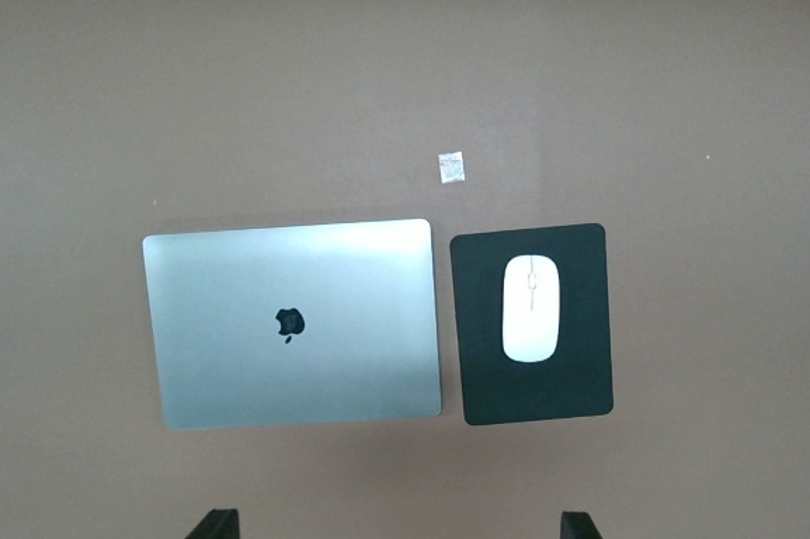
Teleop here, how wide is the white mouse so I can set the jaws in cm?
6.0 centimetres
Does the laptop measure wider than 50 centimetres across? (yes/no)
no
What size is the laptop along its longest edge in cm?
30.3 centimetres
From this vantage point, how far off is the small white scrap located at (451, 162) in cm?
56.1 centimetres
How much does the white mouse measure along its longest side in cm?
11.4 centimetres
